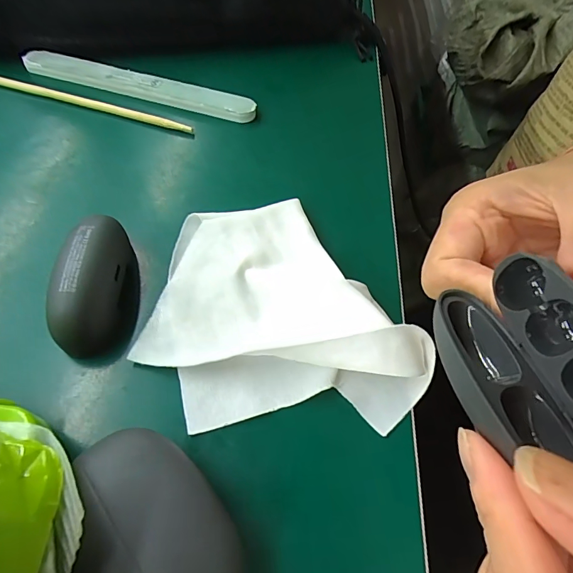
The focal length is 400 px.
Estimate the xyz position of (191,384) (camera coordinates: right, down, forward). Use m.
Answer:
(-0.040, 0.042, 0.172)

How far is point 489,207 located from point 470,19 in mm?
1141

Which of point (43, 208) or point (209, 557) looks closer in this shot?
point (209, 557)

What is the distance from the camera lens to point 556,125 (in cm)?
82.3

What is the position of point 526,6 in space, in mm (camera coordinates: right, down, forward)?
(578, -673, 965)

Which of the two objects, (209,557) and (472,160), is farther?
(472,160)

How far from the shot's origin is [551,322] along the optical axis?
12.0 cm

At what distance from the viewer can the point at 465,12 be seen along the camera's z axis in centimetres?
102.5

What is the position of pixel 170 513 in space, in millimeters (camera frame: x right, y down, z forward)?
(-35, 70, 123)

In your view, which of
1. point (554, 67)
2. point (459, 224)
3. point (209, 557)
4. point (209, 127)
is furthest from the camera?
point (554, 67)

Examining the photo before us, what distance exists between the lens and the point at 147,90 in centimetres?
27.9

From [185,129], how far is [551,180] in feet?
0.693

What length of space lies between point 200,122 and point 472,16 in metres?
1.073

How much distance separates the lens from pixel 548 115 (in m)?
0.846

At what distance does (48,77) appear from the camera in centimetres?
29.0

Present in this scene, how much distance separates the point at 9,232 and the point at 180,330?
4.46 inches

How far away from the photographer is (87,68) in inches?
11.27

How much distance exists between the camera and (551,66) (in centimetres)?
93.0

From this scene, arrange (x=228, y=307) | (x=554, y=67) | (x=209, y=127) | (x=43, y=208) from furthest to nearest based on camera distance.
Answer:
(x=554, y=67) > (x=209, y=127) > (x=43, y=208) > (x=228, y=307)

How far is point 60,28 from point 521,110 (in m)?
1.067

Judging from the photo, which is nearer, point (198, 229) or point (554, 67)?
point (198, 229)

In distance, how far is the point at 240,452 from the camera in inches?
6.33

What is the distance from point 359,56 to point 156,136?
0.609ft
